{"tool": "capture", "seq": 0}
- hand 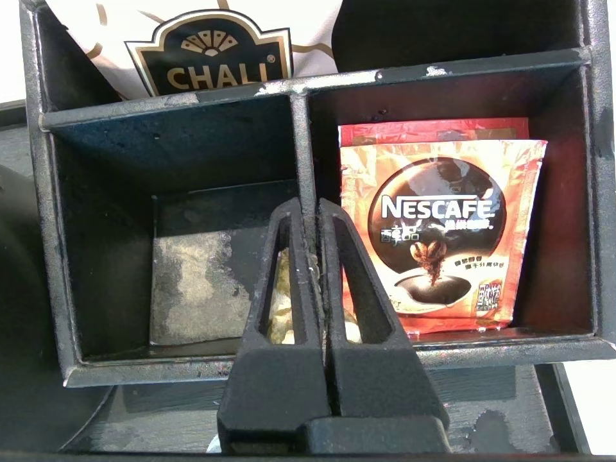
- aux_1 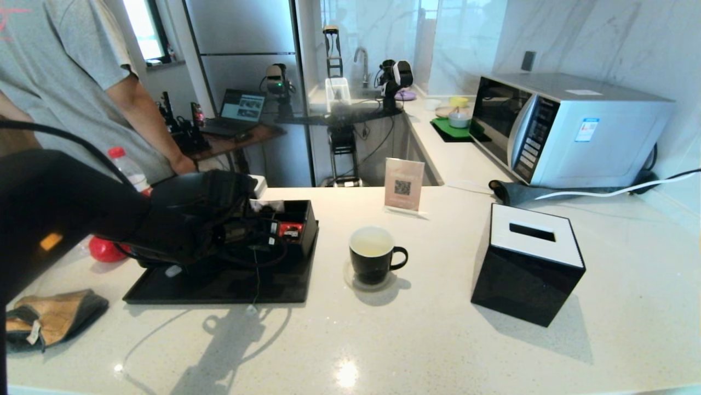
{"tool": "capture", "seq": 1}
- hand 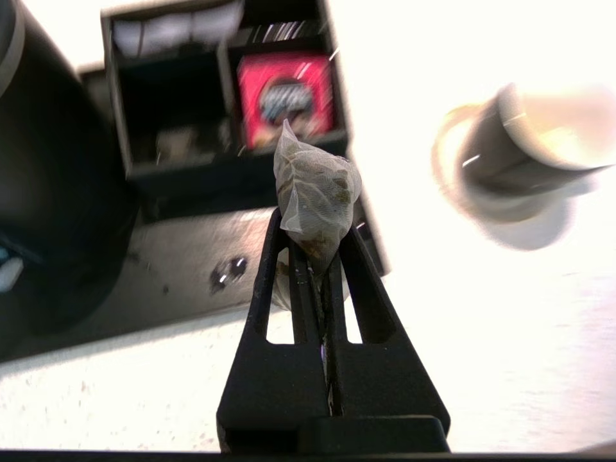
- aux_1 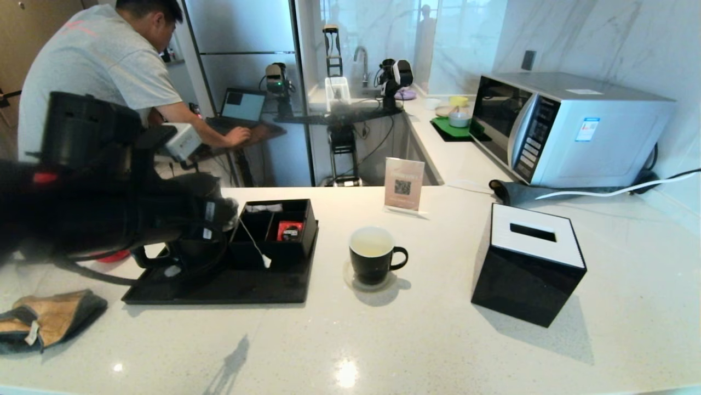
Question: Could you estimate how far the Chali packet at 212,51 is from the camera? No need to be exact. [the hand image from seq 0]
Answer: 13 cm.

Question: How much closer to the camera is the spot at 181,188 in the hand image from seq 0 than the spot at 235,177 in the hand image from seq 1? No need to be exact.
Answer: 15 cm.

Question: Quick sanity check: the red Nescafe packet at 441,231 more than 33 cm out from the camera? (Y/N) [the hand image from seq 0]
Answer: N.

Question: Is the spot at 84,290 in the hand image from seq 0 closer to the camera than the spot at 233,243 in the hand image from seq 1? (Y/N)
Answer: Y.

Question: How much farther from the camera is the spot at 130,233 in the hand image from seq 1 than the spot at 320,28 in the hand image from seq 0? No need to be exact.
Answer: 22 cm.

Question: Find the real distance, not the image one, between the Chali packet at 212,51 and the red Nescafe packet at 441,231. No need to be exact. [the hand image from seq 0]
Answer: 9 cm.

